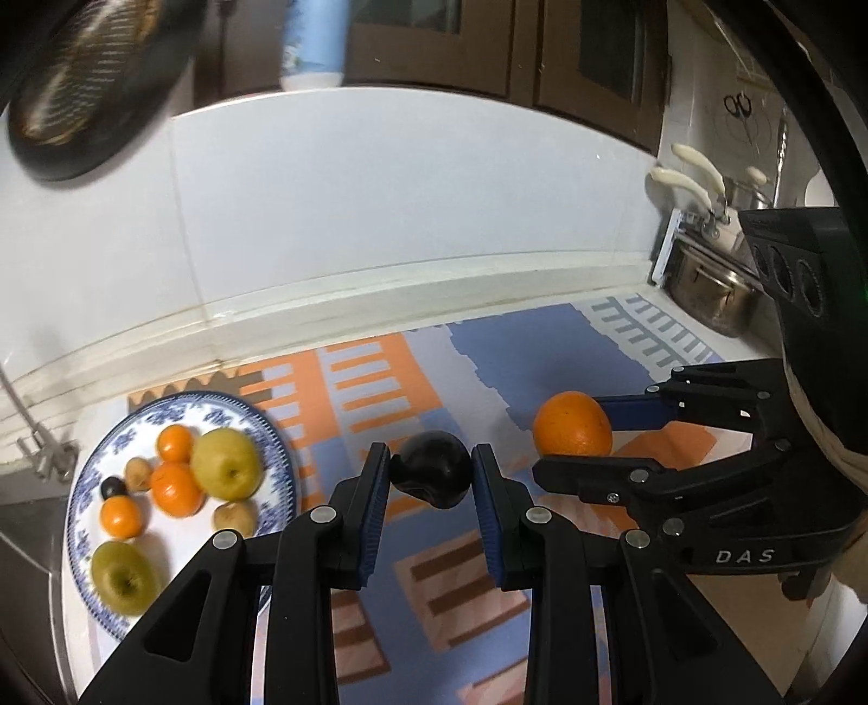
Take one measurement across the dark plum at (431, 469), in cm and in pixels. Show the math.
Physical size ≈ 2.7 cm
Opposite edges: (418, 499), (449, 433)
Apparent size = √((449 - 418)² + (499 - 433)²) = 73 px
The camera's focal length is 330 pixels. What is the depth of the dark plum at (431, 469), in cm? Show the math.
Depth = focal length × physical size / apparent size = 330 × 2.7 / 73 = 12.2 cm
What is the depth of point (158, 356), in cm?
25.3
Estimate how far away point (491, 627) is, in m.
0.139
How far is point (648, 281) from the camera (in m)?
0.537
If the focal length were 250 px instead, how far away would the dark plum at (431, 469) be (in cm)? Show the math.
Depth = focal length × physical size / apparent size = 250 × 2.7 / 73 = 9.2 cm
